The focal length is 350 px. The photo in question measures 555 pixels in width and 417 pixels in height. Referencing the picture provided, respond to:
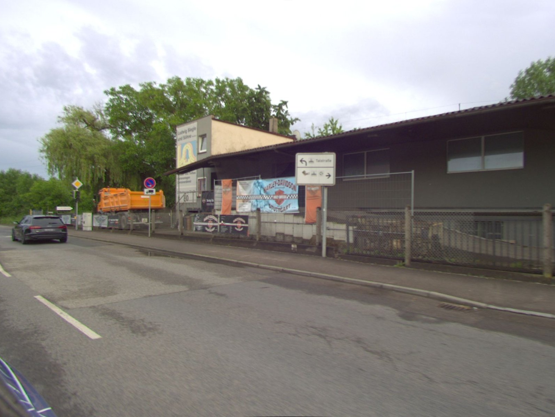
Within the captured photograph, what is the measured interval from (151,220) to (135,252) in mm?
12102

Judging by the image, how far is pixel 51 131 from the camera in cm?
3159

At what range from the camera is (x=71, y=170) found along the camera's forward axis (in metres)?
35.7

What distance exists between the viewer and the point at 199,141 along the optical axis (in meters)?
26.7

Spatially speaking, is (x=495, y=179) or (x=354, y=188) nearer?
(x=495, y=179)

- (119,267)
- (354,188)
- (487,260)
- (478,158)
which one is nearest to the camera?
(487,260)

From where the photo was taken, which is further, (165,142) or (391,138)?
(165,142)

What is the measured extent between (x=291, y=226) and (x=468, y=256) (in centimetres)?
637

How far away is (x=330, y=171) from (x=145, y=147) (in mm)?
30313

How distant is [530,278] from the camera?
7.16 m

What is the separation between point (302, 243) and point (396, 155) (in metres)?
5.76

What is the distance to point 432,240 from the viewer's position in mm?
9494

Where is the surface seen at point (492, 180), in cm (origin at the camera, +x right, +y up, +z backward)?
(778, 97, -1222)

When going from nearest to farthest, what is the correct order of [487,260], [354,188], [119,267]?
[487,260]
[119,267]
[354,188]

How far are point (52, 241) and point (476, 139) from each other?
1882cm

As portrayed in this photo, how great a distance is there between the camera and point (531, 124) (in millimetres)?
11332

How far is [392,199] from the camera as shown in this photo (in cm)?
1500

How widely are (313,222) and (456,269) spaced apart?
5.52 metres

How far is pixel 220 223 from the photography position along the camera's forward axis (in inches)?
604

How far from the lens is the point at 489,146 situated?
488 inches

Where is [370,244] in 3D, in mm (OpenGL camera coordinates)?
(2911, -1075, -10698)

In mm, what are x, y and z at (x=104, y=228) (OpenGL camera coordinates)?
(-12360, -1427, -25328)

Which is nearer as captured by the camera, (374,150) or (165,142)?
(374,150)
